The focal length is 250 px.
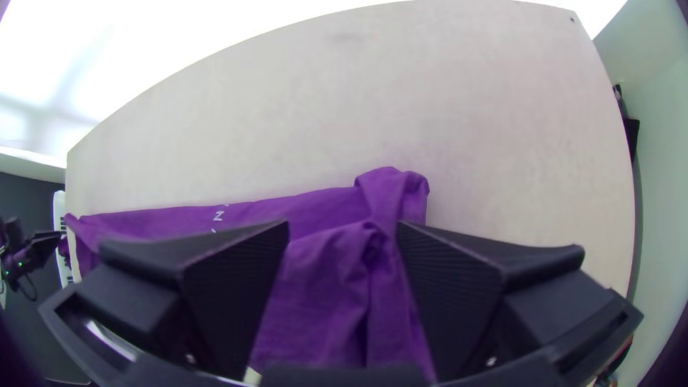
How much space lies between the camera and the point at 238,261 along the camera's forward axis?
6.1 cm

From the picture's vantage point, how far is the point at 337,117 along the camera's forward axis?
203 millimetres

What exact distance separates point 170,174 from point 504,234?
34.3 cm

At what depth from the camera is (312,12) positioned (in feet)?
0.76

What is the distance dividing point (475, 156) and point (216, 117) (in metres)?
0.25

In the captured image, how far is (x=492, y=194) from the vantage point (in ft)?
0.55

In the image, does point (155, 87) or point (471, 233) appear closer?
point (471, 233)

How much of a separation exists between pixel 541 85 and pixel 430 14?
12.8 centimetres

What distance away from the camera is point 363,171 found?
0.630ft

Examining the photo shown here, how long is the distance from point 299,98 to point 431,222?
152mm

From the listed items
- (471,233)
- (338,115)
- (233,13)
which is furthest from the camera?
(233,13)

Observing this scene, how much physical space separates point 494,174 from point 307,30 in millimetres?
219

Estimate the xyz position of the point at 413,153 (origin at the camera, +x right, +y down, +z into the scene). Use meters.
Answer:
(0.053, -0.008, 0.186)

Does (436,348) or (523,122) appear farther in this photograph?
(523,122)

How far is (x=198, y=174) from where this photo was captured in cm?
22.6

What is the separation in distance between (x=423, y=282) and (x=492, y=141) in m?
0.15

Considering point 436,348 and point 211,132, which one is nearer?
point 436,348

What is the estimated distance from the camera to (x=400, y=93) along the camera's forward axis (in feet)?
0.64

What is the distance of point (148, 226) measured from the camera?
0.21 m

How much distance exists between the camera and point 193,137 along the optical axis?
235 mm

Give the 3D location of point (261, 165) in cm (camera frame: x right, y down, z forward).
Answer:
(-7.4, 0.1, 21.1)

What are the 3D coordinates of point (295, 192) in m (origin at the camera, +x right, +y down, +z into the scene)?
(-0.041, 0.023, 0.201)

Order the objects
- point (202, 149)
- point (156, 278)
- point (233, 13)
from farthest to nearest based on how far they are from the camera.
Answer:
point (233, 13) → point (202, 149) → point (156, 278)
